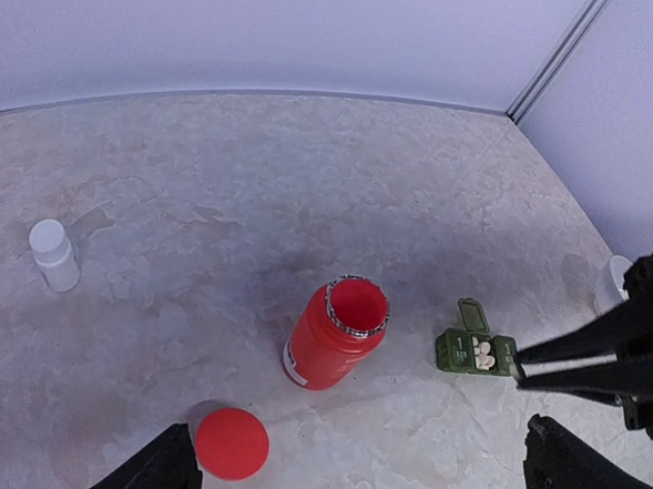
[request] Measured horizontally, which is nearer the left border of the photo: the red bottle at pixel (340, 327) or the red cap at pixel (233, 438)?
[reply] the red cap
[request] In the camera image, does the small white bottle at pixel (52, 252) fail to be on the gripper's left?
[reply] no
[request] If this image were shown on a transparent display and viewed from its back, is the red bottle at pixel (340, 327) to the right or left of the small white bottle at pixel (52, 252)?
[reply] left
